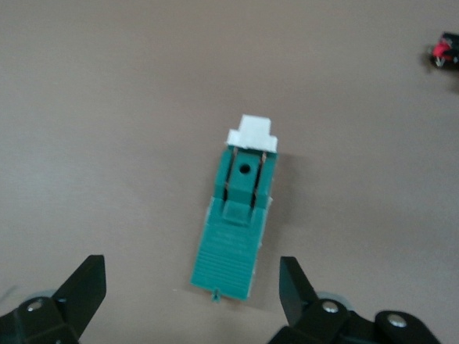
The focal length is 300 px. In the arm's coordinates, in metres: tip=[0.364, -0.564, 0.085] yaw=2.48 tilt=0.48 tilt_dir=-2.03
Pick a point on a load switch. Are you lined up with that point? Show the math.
Load switch: at (240, 219)
Going straight down, the gripper lands at: (206, 276)
Offset right in the image ≈ 0.026 m
Offset up in the image ≈ 0.039 m
Image right, in the arm's axes = (cos(yaw), sin(yaw)) = (cos(2.48), sin(2.48)) = (-0.789, 0.614)
Image up, in the arm's axes = (-sin(yaw), cos(yaw)) = (-0.614, -0.789)
Move = offset right · image right + offset up · image up = 0.026 · (-0.789, 0.614) + 0.039 · (-0.614, -0.789) = (-0.044, -0.015) m
New position = tip + move = (0.364, -0.564) + (-0.044, -0.015) = (0.320, -0.579) m
Distance to move = √((-0.044)² + (-0.015)²) = 0.046 m
Lined up (within 0.02 m)? 0.046 ≥ 0.02, so no
